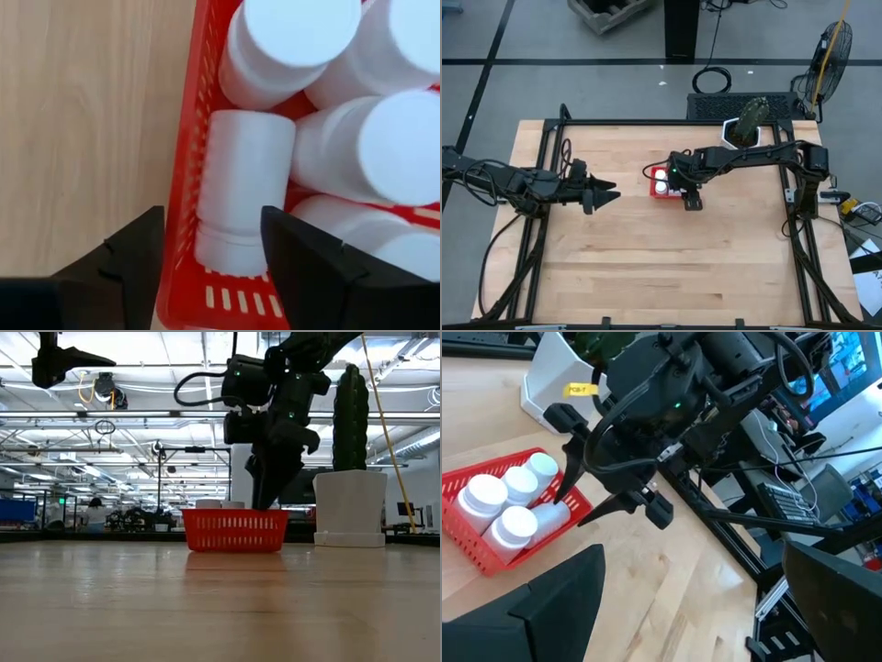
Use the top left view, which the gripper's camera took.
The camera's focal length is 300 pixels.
**Find the offset of the basket at (186, 274) from the fingertip point, expressed in the gripper frame.
(A) left 0.9 cm, down 3.2 cm, forward 0.7 cm (B) left 0.9 cm, up 3.2 cm, forward 0.7 cm**
A

